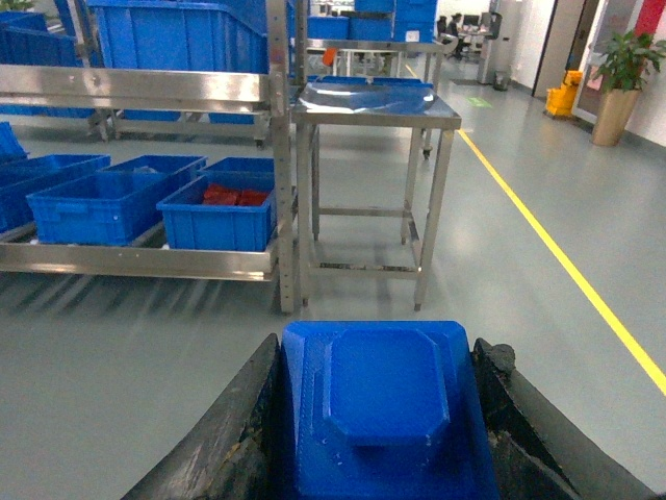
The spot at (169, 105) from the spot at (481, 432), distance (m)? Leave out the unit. 1.239
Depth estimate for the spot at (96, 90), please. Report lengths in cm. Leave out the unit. 111.6
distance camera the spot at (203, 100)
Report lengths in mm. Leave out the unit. 1129
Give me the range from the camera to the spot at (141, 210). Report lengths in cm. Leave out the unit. 151.9
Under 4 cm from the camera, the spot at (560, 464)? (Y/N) N
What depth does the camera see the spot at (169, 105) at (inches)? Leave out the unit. 44.8
